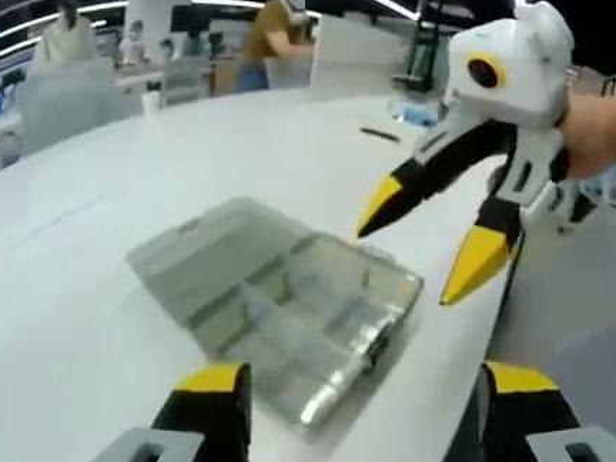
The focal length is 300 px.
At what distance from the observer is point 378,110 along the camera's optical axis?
1128 millimetres

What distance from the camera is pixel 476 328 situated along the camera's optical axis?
25.3 cm

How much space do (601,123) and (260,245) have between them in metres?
0.33

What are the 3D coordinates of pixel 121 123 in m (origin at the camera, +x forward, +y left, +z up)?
(0.872, 0.671, 0.371)

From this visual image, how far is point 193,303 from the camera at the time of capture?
23.1 cm

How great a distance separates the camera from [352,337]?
0.24 meters

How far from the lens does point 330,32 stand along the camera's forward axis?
1.04 metres

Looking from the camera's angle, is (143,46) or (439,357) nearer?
(439,357)

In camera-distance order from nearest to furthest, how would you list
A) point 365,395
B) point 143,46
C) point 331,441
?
point 331,441 < point 365,395 < point 143,46

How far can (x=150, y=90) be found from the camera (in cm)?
234.7

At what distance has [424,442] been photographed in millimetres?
165

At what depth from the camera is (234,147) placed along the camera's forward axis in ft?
2.08

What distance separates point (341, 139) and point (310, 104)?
1.522 ft

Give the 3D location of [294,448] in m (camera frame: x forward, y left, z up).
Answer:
(0.166, 0.016, -0.145)

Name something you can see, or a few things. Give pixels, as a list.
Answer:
- table (63, 291)

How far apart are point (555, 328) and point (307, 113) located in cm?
92.6

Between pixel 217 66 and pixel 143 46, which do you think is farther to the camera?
pixel 217 66

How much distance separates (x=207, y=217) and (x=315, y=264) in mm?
135
